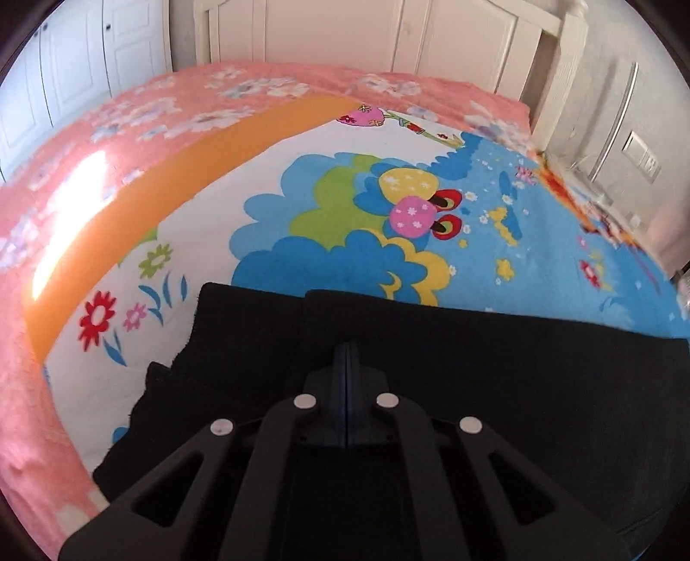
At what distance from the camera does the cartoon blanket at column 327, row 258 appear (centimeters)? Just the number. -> 17.6
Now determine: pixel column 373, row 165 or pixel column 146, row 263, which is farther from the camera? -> pixel column 373, row 165
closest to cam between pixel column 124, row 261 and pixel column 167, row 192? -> pixel column 124, row 261
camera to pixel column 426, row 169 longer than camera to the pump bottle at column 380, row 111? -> Not in this picture
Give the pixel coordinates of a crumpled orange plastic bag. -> Crumpled orange plastic bag not visible
